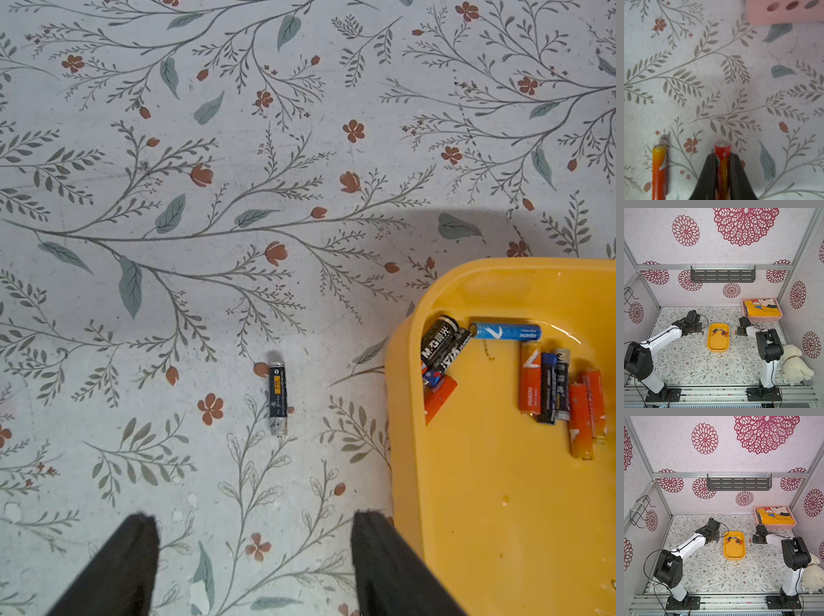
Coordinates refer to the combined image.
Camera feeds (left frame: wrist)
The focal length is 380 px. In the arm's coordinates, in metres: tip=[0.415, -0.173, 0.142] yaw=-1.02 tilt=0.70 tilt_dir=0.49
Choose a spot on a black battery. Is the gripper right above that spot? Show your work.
Black battery: pixel (278, 399)
Where the gripper would land: (254, 463)
Offset right in the picture ≈ 0.014 m
Offset up in the picture ≈ 0.035 m
Picture right, in the arm's axes = (cos(yaw), sin(yaw)) = (cos(-1.02), sin(-1.02)) = (0.523, -0.852)
Picture up, in the arm's axes = (-sin(yaw), cos(yaw)) = (0.852, 0.523)
Move = offset right × picture right + offset up × picture up = 0.014 × (0.523, -0.852) + 0.035 × (0.852, 0.523) = (0.037, 0.006) m
Goal = tip + move = (0.415, -0.173) + (0.037, 0.006) = (0.452, -0.167) m
Length of the move = √(0.037² + 0.006²) = 0.037 m
Lined up (within 0.02 m)? 0.037 ≥ 0.02, so no
